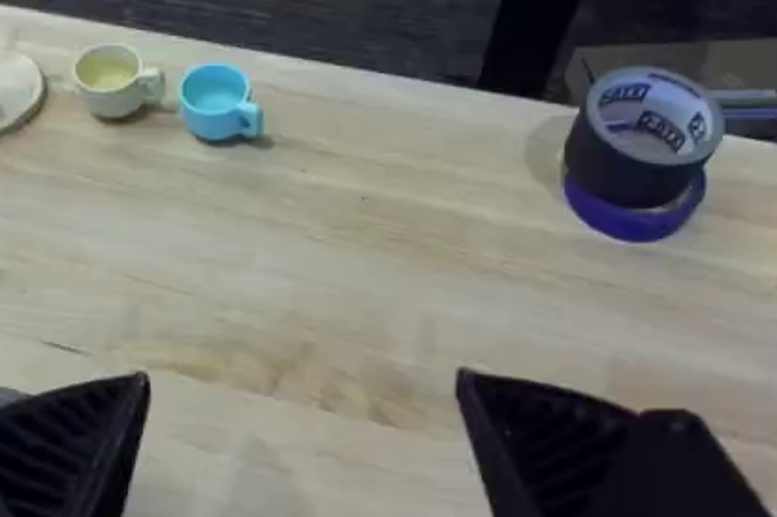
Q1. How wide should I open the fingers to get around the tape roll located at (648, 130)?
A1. Roughly 0.088 m

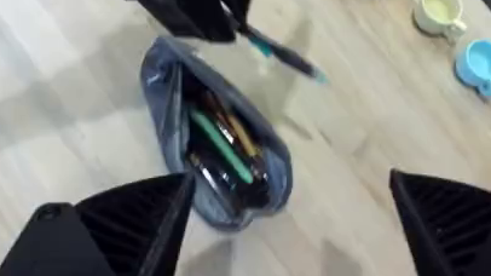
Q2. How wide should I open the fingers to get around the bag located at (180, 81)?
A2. Roughly 0.101 m

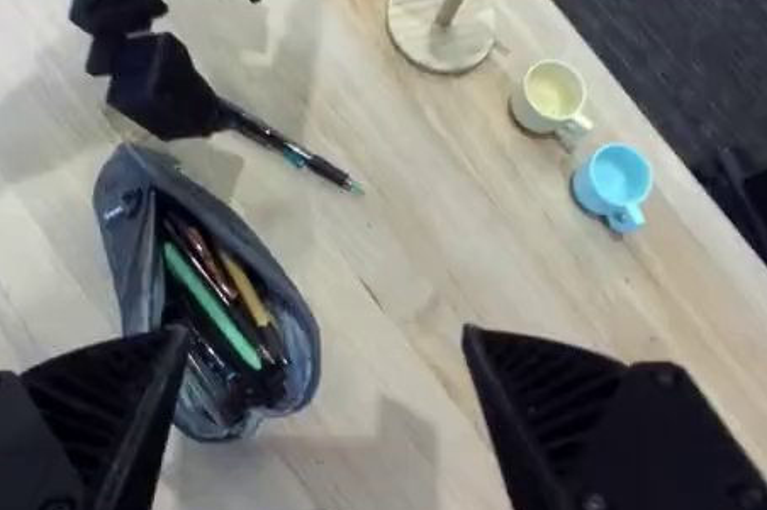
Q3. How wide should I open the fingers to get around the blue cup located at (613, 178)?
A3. Roughly 0.059 m

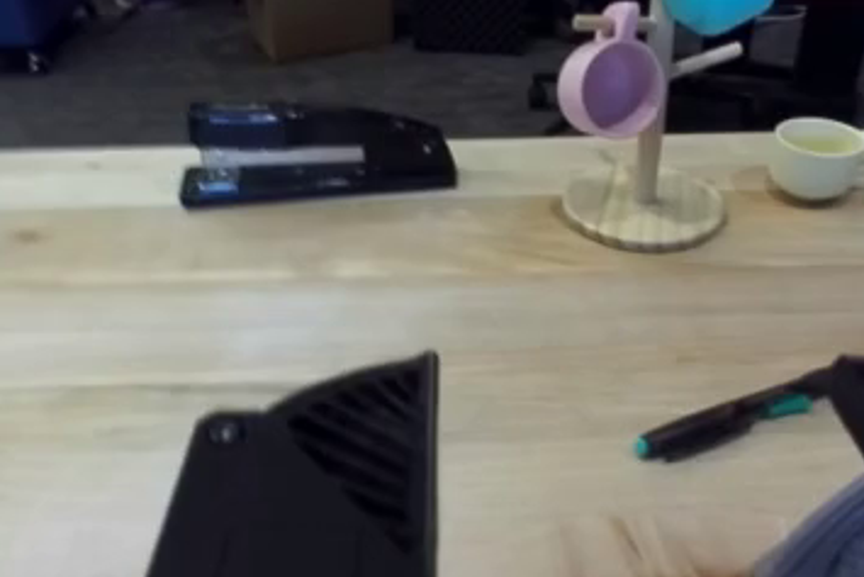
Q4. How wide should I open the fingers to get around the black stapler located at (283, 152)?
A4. Roughly 0.058 m

